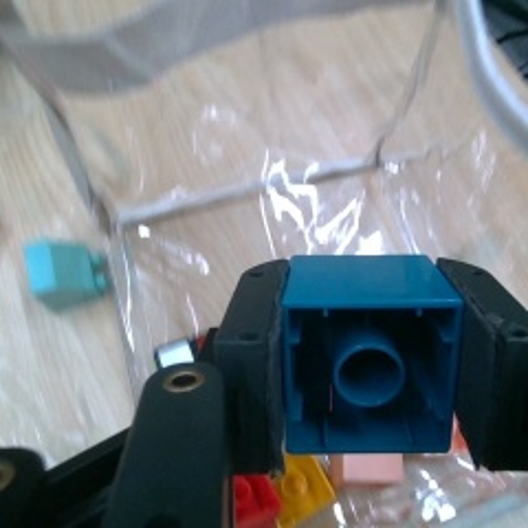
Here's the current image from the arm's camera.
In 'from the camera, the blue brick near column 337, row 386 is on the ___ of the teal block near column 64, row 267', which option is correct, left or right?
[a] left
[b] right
b
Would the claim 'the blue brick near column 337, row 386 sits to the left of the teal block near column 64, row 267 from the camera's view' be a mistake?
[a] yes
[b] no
a
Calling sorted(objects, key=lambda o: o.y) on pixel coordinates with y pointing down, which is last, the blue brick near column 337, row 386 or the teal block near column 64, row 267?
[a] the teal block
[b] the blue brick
b
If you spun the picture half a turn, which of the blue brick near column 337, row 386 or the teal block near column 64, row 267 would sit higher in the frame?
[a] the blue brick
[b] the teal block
a
